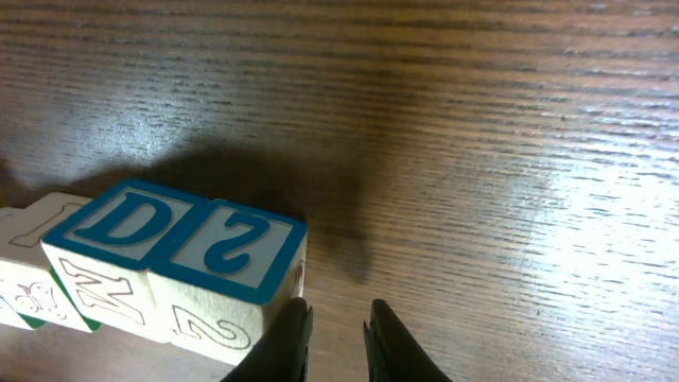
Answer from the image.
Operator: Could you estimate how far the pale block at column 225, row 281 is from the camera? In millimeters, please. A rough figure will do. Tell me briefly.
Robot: Close to 77 mm.
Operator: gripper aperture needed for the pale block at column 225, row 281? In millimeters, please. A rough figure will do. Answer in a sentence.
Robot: My estimate is 30 mm.
